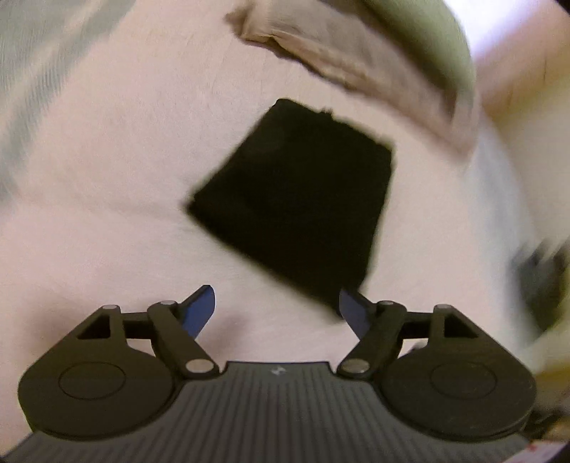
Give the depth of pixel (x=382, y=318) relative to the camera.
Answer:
91 millimeters.
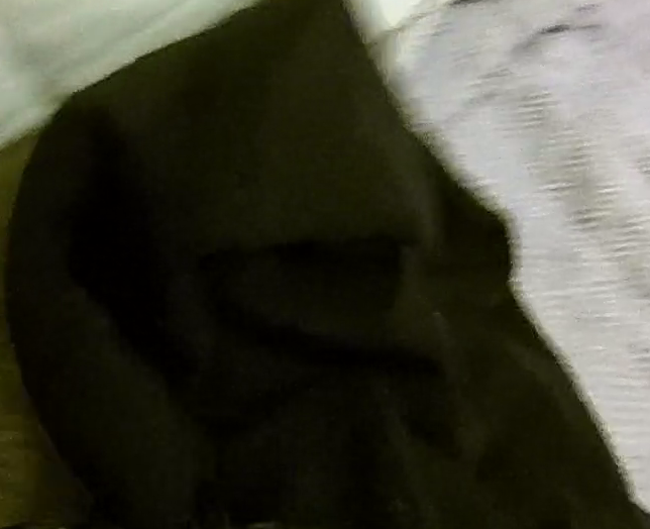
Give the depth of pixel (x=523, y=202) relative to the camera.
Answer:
432 millimeters.
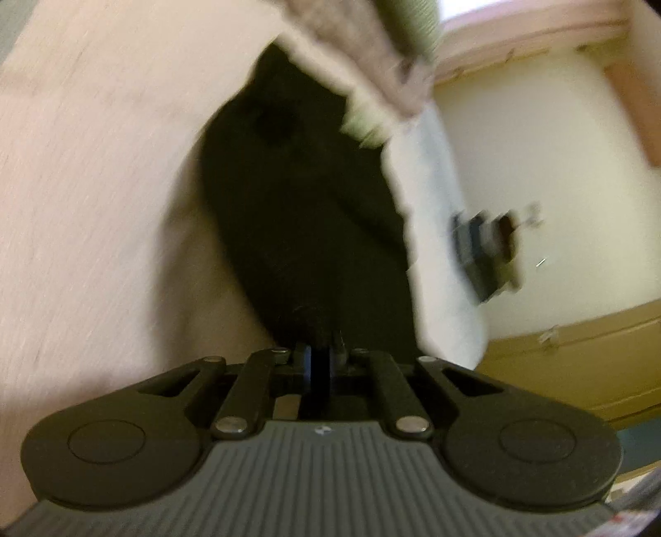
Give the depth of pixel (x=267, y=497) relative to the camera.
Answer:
44 millimeters.
